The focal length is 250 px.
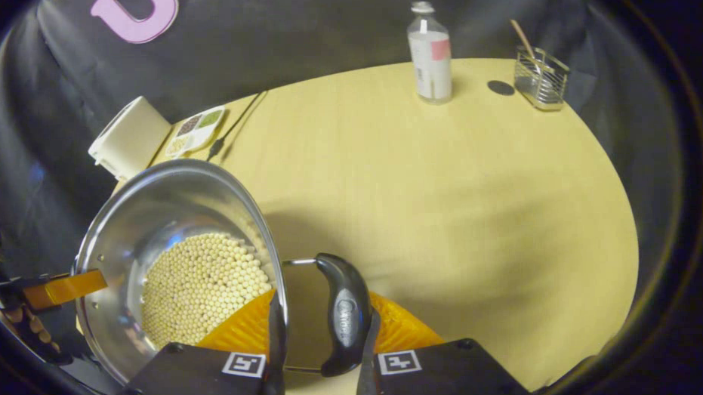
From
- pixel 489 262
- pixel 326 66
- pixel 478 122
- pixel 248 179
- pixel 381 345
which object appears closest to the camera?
pixel 381 345

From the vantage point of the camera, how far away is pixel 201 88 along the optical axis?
469 mm

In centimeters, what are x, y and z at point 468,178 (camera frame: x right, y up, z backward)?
(14.5, 2.5, -27.4)

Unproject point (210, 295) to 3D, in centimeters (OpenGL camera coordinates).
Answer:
(-12.6, -10.6, -17.9)

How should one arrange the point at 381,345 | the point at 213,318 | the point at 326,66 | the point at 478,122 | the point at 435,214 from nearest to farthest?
the point at 381,345, the point at 213,318, the point at 435,214, the point at 478,122, the point at 326,66

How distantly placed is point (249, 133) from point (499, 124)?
1.472ft

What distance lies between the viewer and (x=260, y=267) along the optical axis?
0.626 ft

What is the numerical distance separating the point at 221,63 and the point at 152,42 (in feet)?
0.66

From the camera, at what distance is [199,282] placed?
188 mm

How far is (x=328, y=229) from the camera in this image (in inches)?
11.11

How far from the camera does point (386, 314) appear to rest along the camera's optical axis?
4.23 inches

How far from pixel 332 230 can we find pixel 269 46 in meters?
0.45

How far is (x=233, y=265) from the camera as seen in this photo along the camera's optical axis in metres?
0.19

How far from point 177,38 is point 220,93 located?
0.695ft

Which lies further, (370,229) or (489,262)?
(370,229)

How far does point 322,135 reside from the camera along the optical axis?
14.75 inches

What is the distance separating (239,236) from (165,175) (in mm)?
96

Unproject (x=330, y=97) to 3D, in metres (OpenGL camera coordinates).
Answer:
(-0.036, 0.218, -0.431)

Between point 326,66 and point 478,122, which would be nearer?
point 478,122

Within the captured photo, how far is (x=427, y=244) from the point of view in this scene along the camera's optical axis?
246 millimetres

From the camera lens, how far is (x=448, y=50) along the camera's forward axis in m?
0.27

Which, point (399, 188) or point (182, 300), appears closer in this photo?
point (182, 300)

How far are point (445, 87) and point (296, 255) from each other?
0.35m
